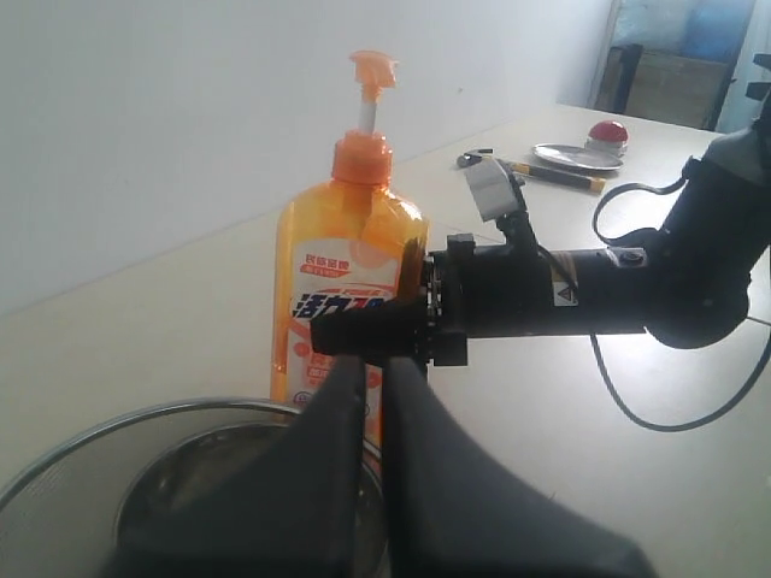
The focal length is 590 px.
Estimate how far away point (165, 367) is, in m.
0.52
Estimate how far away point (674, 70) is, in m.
2.92
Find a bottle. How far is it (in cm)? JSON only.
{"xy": [352, 240], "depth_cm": 34.4}
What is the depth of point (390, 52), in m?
0.96
